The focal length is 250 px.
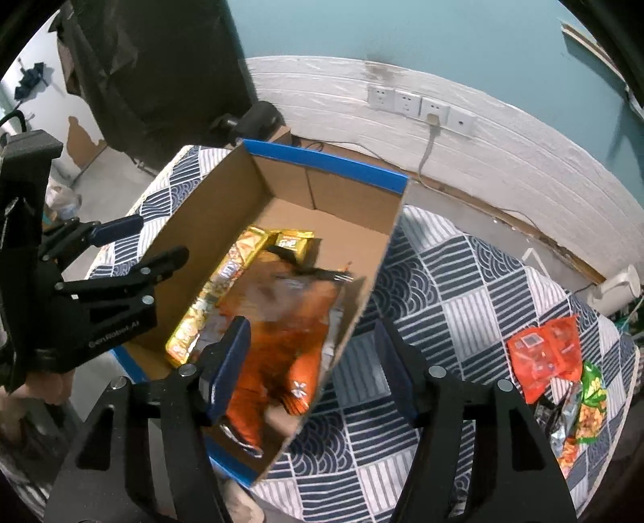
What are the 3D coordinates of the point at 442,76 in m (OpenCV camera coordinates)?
(0.353, -0.496, 0.459)

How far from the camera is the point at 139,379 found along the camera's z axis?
0.558 feet

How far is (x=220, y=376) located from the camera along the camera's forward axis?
0.074 metres

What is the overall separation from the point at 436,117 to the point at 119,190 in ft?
5.572

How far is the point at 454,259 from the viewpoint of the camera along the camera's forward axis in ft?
0.908

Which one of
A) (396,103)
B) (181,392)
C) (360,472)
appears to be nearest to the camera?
(181,392)

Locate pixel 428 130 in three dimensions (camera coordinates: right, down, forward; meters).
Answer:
(0.367, -0.408, 0.640)

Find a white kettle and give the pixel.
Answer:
(615, 294)

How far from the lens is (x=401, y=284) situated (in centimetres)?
28.5

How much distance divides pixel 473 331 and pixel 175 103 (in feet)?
3.228

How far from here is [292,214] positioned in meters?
0.368

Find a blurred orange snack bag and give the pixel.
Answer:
(282, 338)

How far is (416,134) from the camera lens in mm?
679

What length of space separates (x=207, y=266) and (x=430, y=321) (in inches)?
11.80

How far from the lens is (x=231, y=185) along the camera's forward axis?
318 mm

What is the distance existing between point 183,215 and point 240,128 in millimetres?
701

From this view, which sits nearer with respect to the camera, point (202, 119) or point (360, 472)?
point (360, 472)

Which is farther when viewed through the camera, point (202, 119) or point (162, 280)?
point (202, 119)

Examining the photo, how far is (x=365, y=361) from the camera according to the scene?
251 mm
